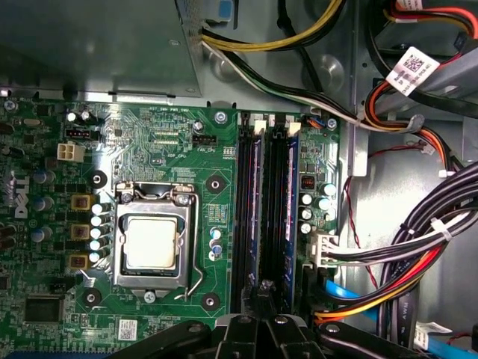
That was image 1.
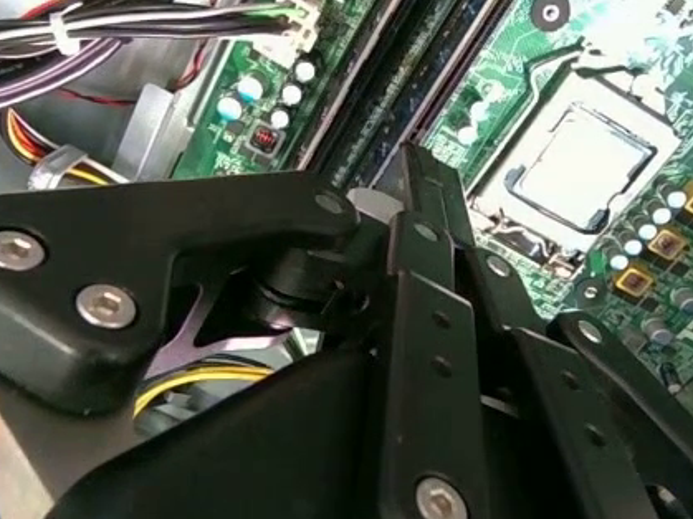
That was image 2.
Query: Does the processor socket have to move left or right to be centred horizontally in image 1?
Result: right
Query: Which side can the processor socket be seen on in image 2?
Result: right
